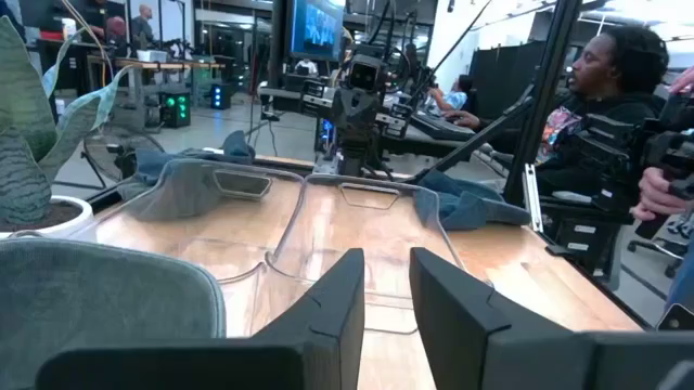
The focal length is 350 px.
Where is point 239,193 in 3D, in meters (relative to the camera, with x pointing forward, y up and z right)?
(0.584, 0.009, -0.184)

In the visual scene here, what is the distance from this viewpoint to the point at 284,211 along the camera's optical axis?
23.34 inches

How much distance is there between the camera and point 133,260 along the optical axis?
0.204 metres

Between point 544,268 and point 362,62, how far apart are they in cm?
42.9

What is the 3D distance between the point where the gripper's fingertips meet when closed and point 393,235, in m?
0.458

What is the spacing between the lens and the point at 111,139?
92.86 inches

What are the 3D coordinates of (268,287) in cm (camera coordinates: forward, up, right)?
(39.5, -10.0, -9.2)

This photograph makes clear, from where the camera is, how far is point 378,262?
479 millimetres

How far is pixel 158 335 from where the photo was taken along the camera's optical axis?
205 mm

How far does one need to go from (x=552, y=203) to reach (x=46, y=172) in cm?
86.1

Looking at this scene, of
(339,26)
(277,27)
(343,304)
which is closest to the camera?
(343,304)

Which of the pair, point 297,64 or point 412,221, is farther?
point 297,64

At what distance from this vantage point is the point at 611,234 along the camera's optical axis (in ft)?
2.551

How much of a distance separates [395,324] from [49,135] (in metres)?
0.363

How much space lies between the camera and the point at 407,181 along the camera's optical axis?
782 millimetres

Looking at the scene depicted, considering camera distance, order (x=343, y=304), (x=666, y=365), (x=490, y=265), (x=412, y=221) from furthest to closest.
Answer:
(x=412, y=221) > (x=490, y=265) > (x=343, y=304) > (x=666, y=365)

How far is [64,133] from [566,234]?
2.898 ft

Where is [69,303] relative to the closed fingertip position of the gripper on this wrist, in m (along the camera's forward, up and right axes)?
(0.092, -0.042, -0.173)

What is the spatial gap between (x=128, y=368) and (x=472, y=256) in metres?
0.542

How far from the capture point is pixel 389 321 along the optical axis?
1.205 feet

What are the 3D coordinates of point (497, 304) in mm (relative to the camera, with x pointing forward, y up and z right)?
(68, -21, 29)

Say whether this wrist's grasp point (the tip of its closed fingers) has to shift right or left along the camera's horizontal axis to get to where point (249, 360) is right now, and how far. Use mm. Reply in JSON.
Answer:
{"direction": "left", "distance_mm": 20}

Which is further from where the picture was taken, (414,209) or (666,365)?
(414,209)

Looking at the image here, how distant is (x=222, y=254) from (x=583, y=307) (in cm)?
46.2

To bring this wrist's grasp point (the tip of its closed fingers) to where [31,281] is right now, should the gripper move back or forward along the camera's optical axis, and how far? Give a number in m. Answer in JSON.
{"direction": "forward", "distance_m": 0.085}

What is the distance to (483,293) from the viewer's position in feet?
0.240

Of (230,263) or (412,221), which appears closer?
(230,263)
